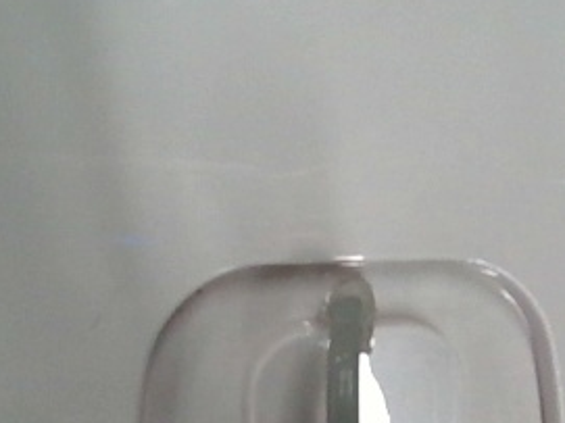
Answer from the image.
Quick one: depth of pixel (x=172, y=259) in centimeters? 17.2 cm
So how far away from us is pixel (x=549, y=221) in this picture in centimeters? 17.7 cm
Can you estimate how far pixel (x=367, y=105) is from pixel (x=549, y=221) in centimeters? 4.8 cm
